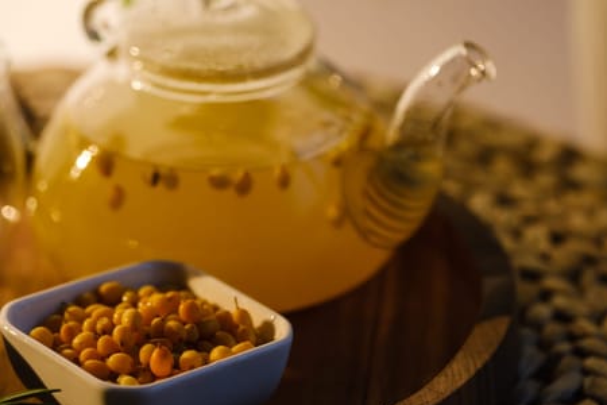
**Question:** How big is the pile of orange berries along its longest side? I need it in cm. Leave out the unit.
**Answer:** 7.4

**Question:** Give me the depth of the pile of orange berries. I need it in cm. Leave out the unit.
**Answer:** 60.6

